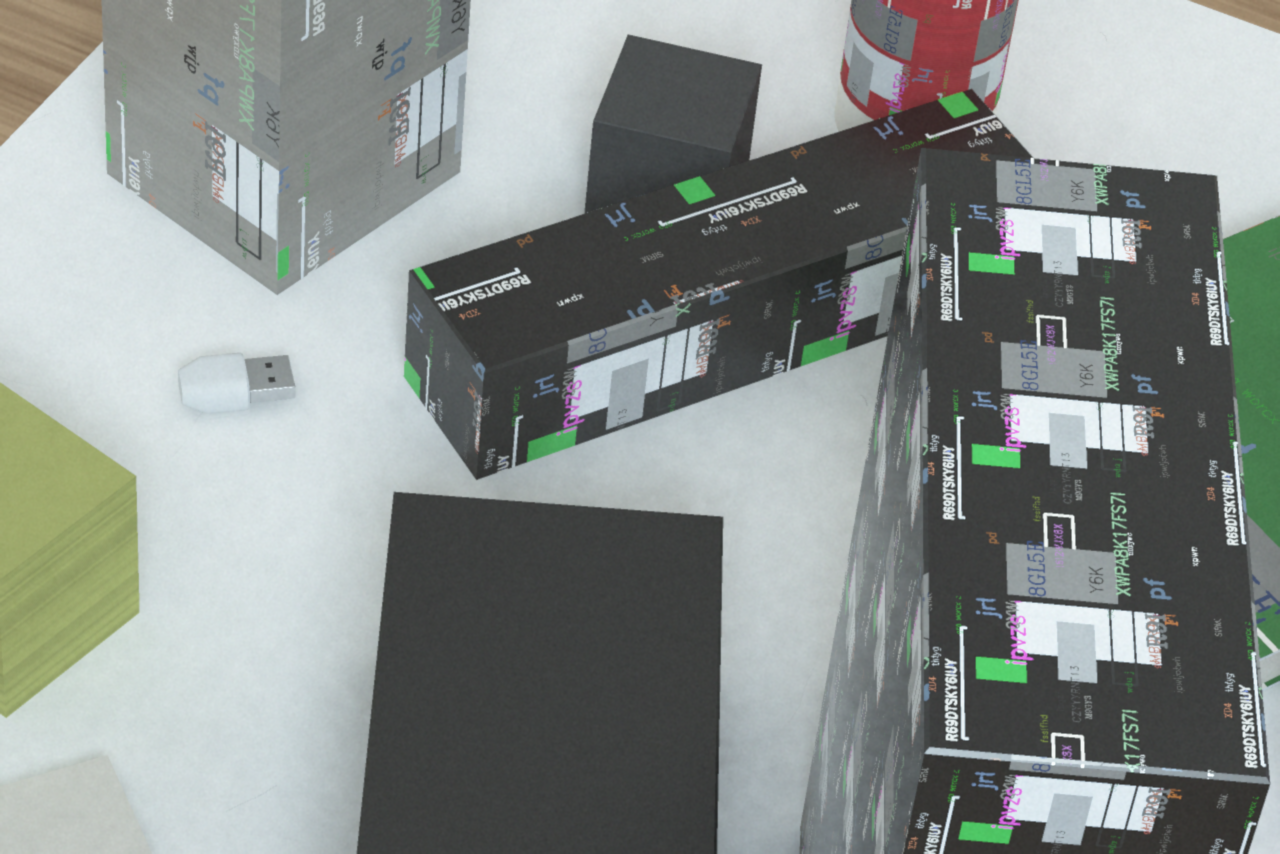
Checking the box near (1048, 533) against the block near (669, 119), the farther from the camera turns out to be the block.
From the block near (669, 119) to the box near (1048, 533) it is 36.1 cm.
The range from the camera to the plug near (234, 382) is 96.3 cm.
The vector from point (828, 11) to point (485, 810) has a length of 36.7 cm.
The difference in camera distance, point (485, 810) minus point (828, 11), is -29.1 cm.
